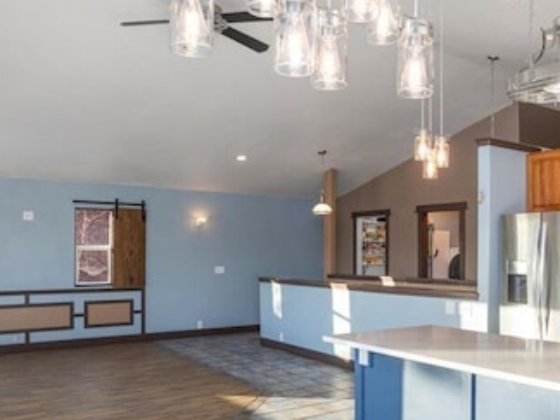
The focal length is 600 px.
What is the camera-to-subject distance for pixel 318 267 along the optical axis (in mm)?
10916

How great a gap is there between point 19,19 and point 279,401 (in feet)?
12.4

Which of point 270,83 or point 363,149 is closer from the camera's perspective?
point 270,83

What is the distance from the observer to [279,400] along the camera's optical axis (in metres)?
5.24

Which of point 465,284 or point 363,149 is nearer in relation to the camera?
point 465,284

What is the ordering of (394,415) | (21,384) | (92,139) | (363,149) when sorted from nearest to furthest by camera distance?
(394,415) → (21,384) → (92,139) → (363,149)

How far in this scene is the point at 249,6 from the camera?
77.7 inches

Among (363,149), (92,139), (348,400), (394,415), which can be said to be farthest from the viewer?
(363,149)

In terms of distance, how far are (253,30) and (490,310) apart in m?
3.23

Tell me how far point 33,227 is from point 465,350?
277 inches

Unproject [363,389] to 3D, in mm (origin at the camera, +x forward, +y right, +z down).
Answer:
(3372, 490, 1047)

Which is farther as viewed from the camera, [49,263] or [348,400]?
[49,263]

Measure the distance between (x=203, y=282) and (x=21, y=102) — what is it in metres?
4.08

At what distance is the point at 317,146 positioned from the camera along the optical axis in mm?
8474

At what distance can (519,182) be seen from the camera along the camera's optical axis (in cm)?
525

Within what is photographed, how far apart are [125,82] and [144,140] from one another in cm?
144

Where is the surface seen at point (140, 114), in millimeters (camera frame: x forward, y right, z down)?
(6982, -1513, -1036)

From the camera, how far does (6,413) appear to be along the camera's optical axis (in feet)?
16.8

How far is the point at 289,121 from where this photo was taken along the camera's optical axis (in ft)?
24.9

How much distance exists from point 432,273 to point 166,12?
6.65 meters

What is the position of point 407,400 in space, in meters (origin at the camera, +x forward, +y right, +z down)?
(3.06, 0.68, 1.01)

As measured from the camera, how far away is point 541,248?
15.1ft

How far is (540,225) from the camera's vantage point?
464 centimetres
